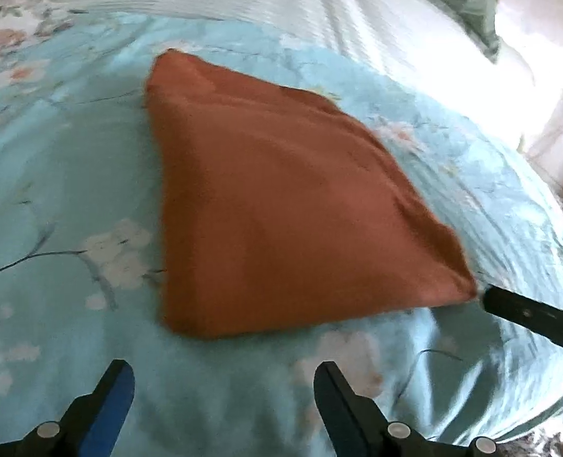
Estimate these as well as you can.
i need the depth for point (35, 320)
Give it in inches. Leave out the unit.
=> 4.9
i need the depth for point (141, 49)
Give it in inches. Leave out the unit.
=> 15.8
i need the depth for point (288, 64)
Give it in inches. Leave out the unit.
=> 20.4
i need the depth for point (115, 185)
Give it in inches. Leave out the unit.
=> 8.2
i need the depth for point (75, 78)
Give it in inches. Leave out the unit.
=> 12.3
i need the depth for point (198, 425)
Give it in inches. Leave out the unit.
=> 4.9
